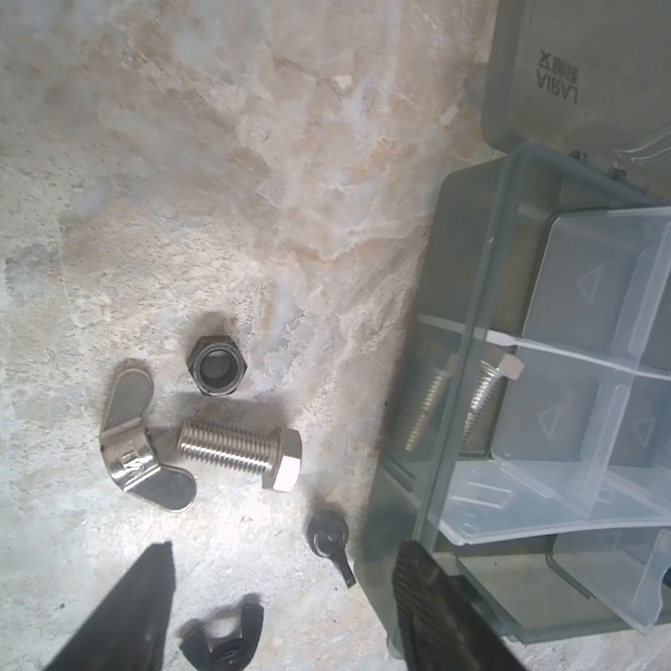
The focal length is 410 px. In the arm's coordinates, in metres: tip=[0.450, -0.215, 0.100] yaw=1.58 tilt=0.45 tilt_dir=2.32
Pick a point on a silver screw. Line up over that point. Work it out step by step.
Silver screw: pixel (238, 452)
Where the gripper would land: (217, 430)
Gap right in the picture ≈ 0.008 m
Gap up in the picture ≈ -0.009 m
Picture right, in the arm's axes = (cos(yaw), sin(yaw)) = (cos(1.58), sin(1.58)) = (-0.009, 1.000)
Picture up, in the arm's axes = (-sin(yaw), cos(yaw)) = (-1.000, -0.009)
Move = gap right · picture right + gap up · picture up = 0.008 · (-0.009, 1.000) + (-0.009) · (-1.000, -0.009) = (0.009, 0.008) m
Target = tip + move = (0.450, -0.215) + (0.009, 0.008) = (0.459, -0.207) m
Length of the move = √(0.009² + 0.008²) = 0.012 m
Lined up before the move (within 0.02 m)? 0.012 < 0.02, so yes
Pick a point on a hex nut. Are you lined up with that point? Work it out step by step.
Hex nut: pixel (214, 366)
Where the gripper would land: (217, 430)
Gap right in the picture ≈ 0.001 m
Gap up in the picture ≈ 0.022 m
Picture right, in the arm's axes = (cos(yaw), sin(yaw)) = (cos(1.58), sin(1.58)) = (-0.009, 1.000)
Picture up, in the arm's axes = (-sin(yaw), cos(yaw)) = (-1.000, -0.009)
Move = gap right · picture right + gap up · picture up = 0.001 · (-0.009, 1.000) + 0.022 · (-1.000, -0.009) = (-0.022, 0.001) m
Target = tip + move = (0.450, -0.215) + (-0.022, 0.001) = (0.428, -0.214) m
Length of the move = √((-0.022)² + 0.001²) = 0.022 m
Lined up (within 0.02 m)? 0.022 ≥ 0.02, so no
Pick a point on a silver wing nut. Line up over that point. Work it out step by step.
Silver wing nut: pixel (134, 438)
Where the gripper would land: (217, 430)
Gap right in the picture ≈ -0.031 m
Gap up in the picture ≈ 0.002 m
Picture right, in the arm's axes = (cos(yaw), sin(yaw)) = (cos(1.58), sin(1.58)) = (-0.009, 1.000)
Picture up, in the arm's axes = (-sin(yaw), cos(yaw)) = (-1.000, -0.009)
Move = gap right · picture right + gap up · picture up = -0.031 · (-0.009, 1.000) + 0.002 · (-1.000, -0.009) = (-0.002, -0.031) m
Target = tip + move = (0.450, -0.215) + (-0.002, -0.031) = (0.448, -0.246) m
Length of the move = √((-0.002)² + (-0.031)²) = 0.031 m
Lined up before the move (within 0.02 m)? 0.031 ≥ 0.02, so no
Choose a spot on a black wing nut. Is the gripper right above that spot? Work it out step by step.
Black wing nut: pixel (329, 536)
Where the gripper would land: (217, 430)
Gap right in the picture ≈ 0.054 m
Gap up in the picture ≈ -0.063 m
Picture right, in the arm's axes = (cos(yaw), sin(yaw)) = (cos(1.58), sin(1.58)) = (-0.009, 1.000)
Picture up, in the arm's axes = (-sin(yaw), cos(yaw)) = (-1.000, -0.009)
Move = gap right · picture right + gap up · picture up = 0.054 · (-0.009, 1.000) + (-0.063) · (-1.000, -0.009) = (0.063, 0.055) m
Target = tip + move = (0.450, -0.215) + (0.063, 0.055) = (0.513, -0.160) m
Length of the move = √(0.063² + 0.055²) = 0.084 m
Lined up (within 0.02 m)? 0.084 ≥ 0.02, so no
